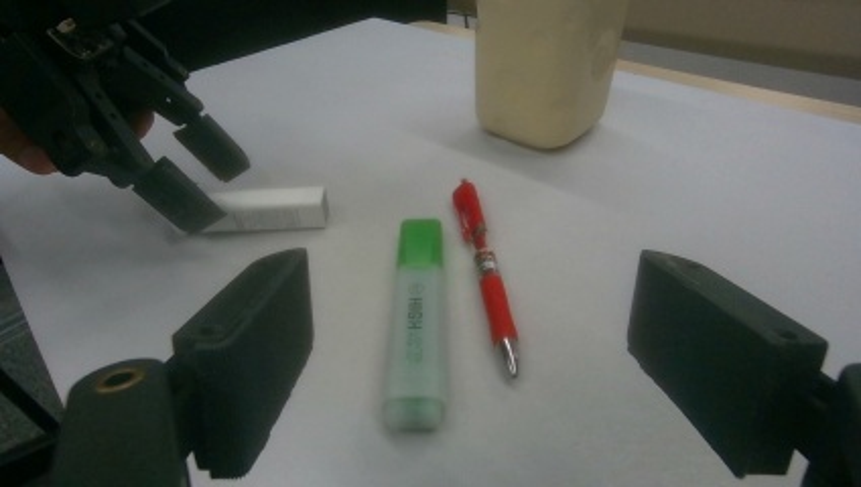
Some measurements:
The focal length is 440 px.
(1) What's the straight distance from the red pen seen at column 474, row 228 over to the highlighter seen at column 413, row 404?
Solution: 11.4 cm
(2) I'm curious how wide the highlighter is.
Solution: 2.1 cm
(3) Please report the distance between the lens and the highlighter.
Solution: 16.4 cm
